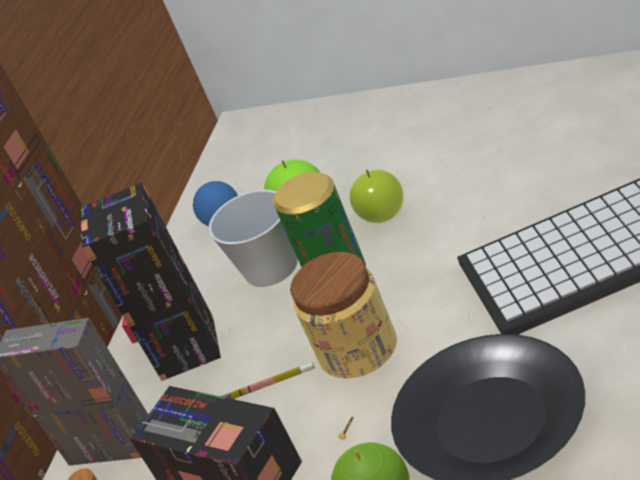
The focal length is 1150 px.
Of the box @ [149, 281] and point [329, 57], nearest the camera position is the box @ [149, 281].
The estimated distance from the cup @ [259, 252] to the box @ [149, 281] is 14.6 cm.
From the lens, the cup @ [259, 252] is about 123.7 cm away.
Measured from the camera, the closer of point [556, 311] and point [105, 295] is point [556, 311].
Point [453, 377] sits 107.1 cm from the camera.
